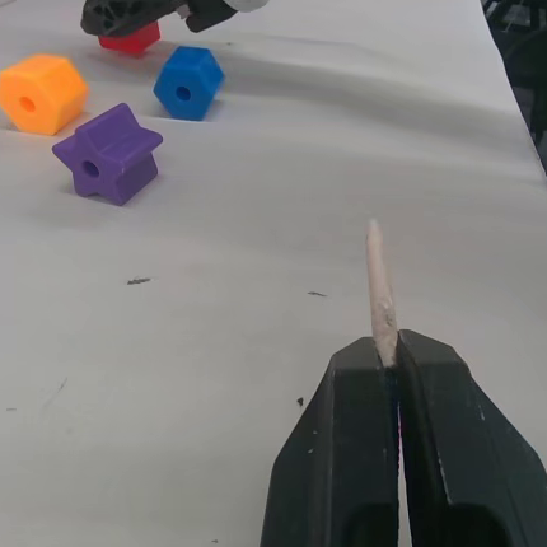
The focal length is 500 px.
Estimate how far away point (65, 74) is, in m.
0.237
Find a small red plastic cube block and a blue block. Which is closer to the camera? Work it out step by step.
Small red plastic cube block: pixel (134, 45), depth ~ 30.9 cm
Blue block: pixel (191, 76), depth ~ 25.0 cm
Comparison: 25.0 < 30.9
Closer: blue block
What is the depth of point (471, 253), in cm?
20.3
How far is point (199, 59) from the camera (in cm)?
25.5
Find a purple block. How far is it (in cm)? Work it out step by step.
Location: (108, 159)
Opposite edges: (73, 186), (147, 129)
Size in pixels = sqrt((147 - 73)**2 + (186 - 129)**2) = 93 px
Real size ~ 3.8 cm
Depth = focal length * real size / size in pixels = 500 * 3.8 / 93 = 20.4 cm
